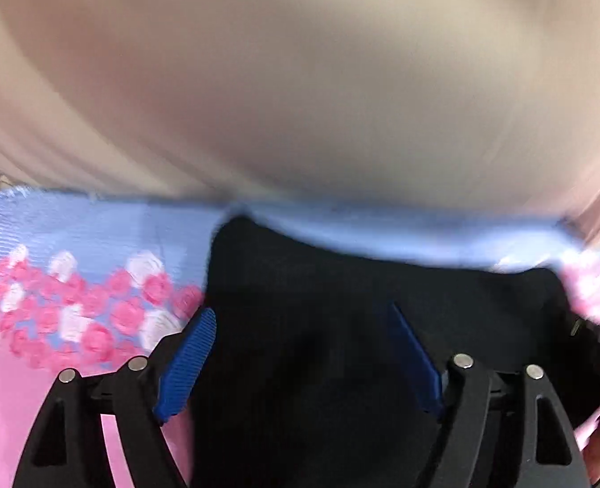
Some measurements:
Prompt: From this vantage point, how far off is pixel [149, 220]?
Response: I'd estimate 0.255 m.

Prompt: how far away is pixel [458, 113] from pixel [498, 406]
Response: That's roughly 0.151 m.

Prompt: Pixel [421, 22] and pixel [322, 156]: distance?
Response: I get 0.116 m.

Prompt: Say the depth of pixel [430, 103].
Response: 0.127 m.

